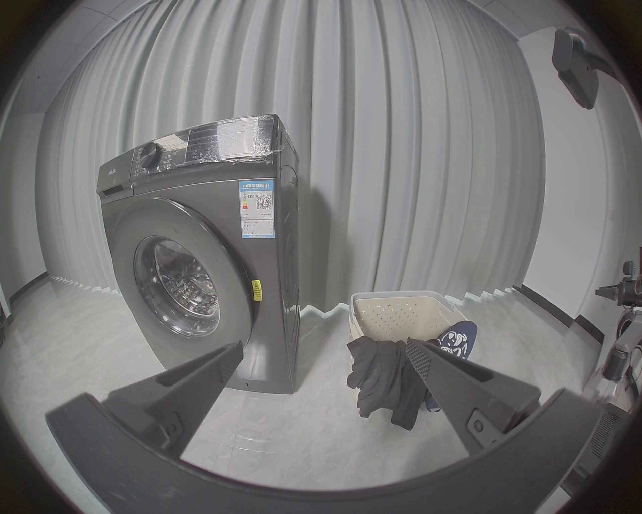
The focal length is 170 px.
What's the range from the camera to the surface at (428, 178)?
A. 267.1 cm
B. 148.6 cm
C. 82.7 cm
C
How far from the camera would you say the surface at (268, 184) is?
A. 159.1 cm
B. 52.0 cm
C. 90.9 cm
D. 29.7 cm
D
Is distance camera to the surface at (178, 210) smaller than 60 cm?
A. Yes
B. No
A
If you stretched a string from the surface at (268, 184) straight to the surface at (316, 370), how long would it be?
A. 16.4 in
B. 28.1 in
B
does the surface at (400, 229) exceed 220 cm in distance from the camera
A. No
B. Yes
A
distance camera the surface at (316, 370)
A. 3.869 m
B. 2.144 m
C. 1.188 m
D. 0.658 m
D
